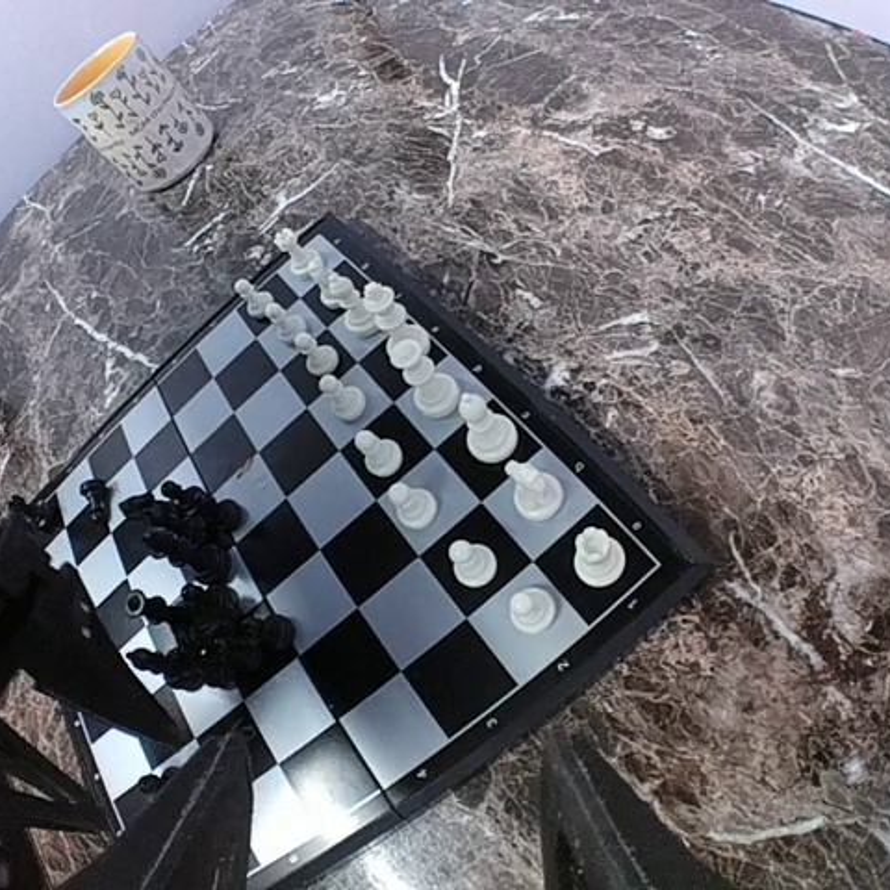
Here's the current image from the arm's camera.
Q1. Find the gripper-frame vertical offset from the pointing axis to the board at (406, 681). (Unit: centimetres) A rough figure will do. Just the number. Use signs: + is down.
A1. 9

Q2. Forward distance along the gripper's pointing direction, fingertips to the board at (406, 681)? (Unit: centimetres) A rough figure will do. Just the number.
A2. 10

